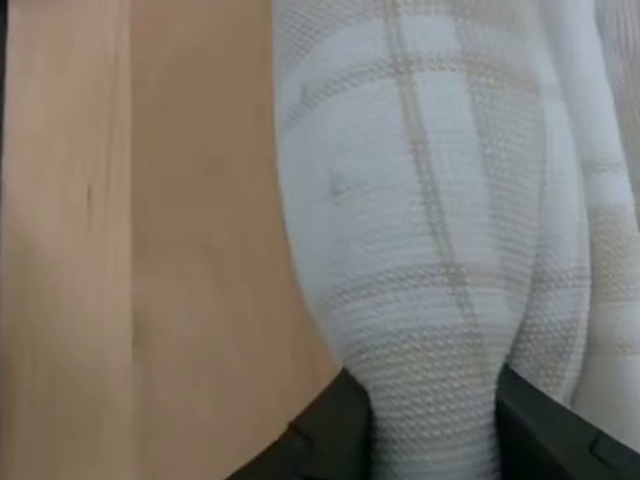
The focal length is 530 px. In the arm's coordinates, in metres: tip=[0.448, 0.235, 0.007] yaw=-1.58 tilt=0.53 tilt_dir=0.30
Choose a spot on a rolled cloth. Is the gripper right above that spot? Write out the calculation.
Rolled cloth: at (429, 324)
Going straight down, the gripper lands at: (433, 384)
Gap right in the image: about 0.002 m
Gap up in the image: about 0.011 m
Image right, in the arm's axes = (cos(yaw), sin(yaw)) = (cos(-1.58), sin(-1.58)) = (-0.009, -1.000)
Image up, in the arm's axes = (-sin(yaw), cos(yaw)) = (1.000, -0.009)
Move = gap right * image right + gap up * image up = 0.002 * (-0.009, -1.000) + 0.011 * (1.000, -0.009) = (0.011, -0.002) m
Target = tip + move = (0.448, 0.235) + (0.011, -0.002) = (0.459, 0.233) m
Length of the move = sqrt(0.011^2 + (-0.002)^2) = 0.011 m
Lined up (within 0.02 m)? 0.011 < 0.02, so yes
